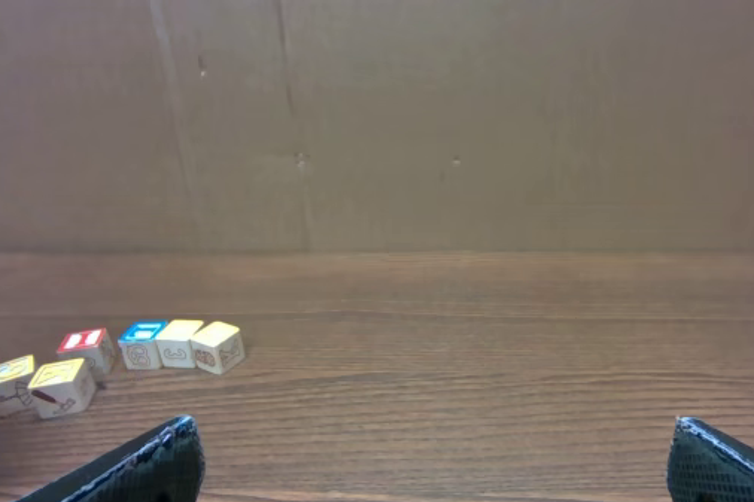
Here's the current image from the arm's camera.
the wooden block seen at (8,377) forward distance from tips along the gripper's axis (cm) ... 21.7
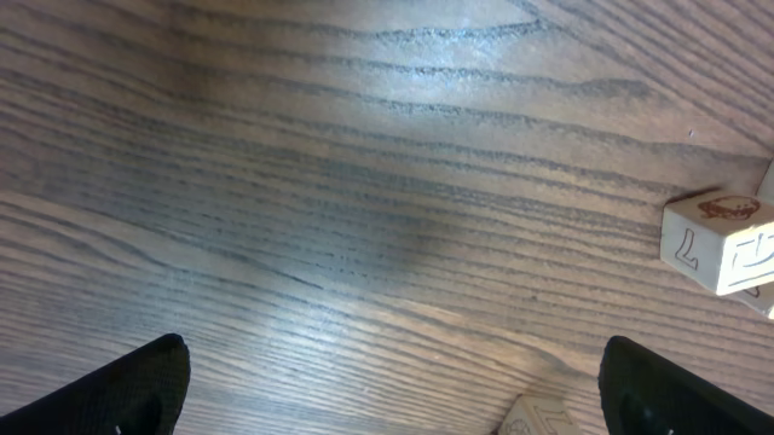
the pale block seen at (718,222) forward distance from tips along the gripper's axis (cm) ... 6.6
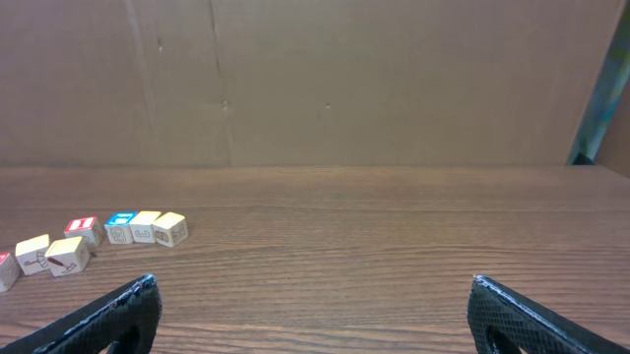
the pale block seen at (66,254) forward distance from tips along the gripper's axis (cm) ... 21.4
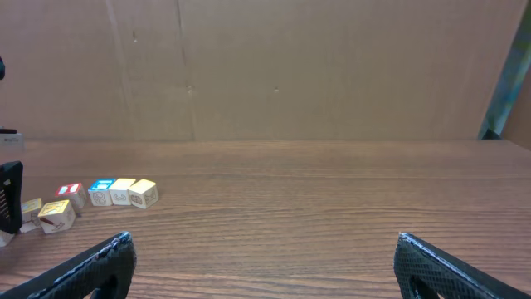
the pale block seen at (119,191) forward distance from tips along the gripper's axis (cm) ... 26.7
